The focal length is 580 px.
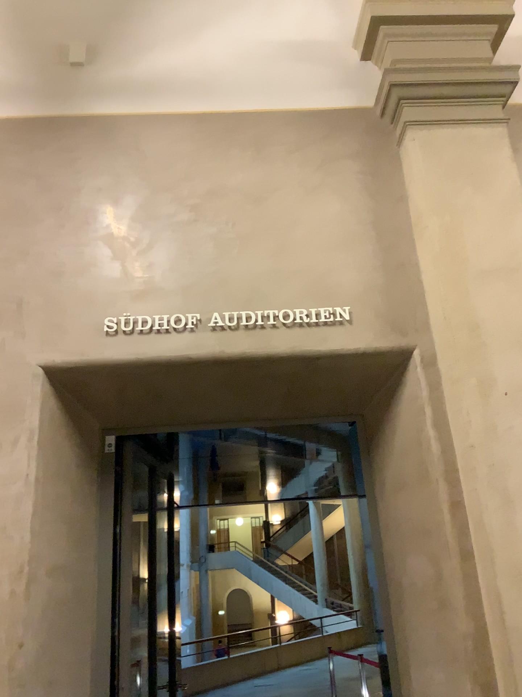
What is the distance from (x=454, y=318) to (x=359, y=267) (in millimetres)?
556

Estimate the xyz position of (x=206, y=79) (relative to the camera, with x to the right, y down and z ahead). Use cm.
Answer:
(-31, -155, 342)

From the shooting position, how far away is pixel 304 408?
10.5 feet

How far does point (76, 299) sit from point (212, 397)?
85cm

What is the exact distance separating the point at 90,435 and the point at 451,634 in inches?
78.3

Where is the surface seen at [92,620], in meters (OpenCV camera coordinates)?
(-0.83, 1.38, 2.87)

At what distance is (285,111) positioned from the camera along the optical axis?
3361 mm

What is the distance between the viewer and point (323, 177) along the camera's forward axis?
3.19 meters

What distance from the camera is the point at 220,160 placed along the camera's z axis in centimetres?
322

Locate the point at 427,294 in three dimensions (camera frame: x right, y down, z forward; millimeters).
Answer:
(817, -230, 2832)

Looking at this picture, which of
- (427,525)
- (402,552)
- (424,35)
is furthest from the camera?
(424,35)

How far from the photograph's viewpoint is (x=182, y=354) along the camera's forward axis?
9.09 feet

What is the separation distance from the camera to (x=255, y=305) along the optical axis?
2898 millimetres

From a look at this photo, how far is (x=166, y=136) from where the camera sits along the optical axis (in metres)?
3.27

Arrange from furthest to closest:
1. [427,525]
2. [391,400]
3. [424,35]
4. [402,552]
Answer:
1. [424,35]
2. [391,400]
3. [402,552]
4. [427,525]

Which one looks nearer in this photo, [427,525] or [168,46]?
[427,525]

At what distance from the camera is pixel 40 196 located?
3.08 m

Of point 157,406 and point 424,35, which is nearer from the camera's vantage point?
point 157,406

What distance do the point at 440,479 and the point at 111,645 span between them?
6.18 ft

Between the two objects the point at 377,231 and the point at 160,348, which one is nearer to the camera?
the point at 160,348

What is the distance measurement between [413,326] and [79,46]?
257cm

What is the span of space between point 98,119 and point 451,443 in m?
2.56

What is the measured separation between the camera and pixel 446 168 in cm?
303
